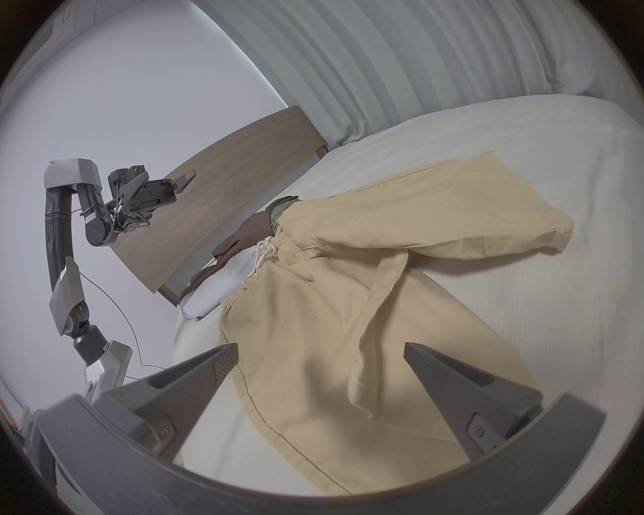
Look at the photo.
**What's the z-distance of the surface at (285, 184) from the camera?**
Approximately 111.0cm

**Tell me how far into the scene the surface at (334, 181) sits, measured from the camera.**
Approximately 55.6cm

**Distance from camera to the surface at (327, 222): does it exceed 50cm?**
No

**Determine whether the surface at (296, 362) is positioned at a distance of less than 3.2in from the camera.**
No

